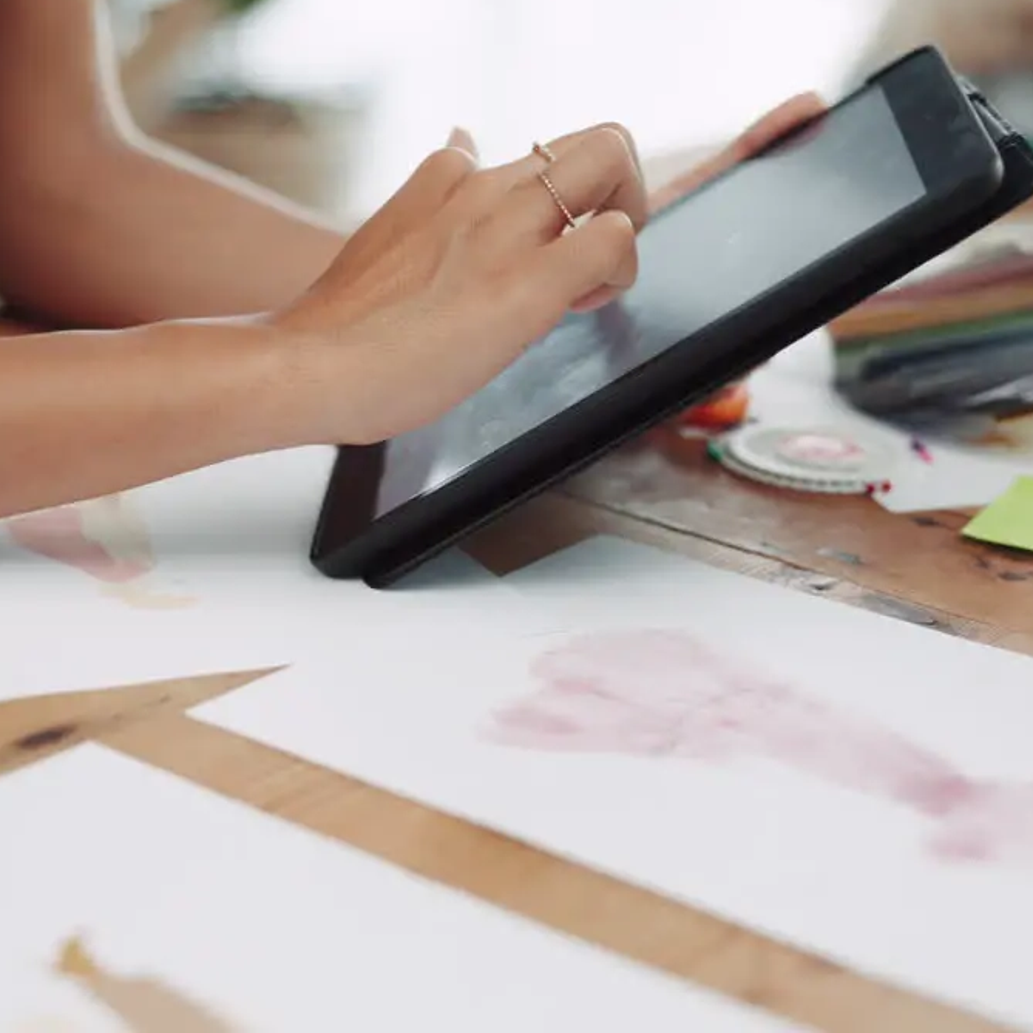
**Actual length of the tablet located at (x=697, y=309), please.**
About 23.0 cm

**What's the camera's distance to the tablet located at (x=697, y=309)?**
About 82.0 cm

